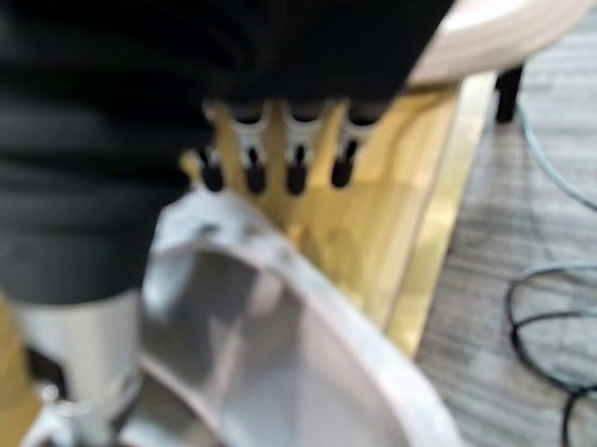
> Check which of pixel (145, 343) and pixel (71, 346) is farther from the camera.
pixel (145, 343)
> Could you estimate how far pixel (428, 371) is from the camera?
about 41.2 centimetres
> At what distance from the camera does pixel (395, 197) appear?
about 17.7 centimetres
